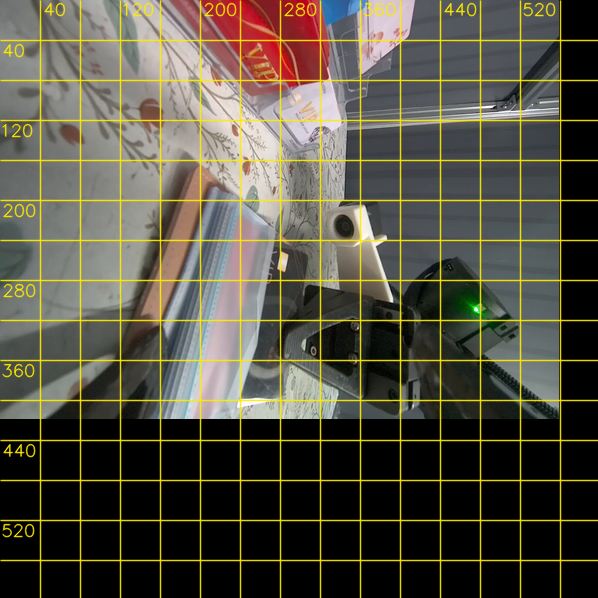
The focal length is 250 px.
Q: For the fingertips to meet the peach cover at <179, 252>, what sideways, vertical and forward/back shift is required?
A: It's 4.5 cm left, 2.1 cm up and 2.5 cm forward.
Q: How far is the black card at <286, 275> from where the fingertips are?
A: My estimate: 7.7 cm.
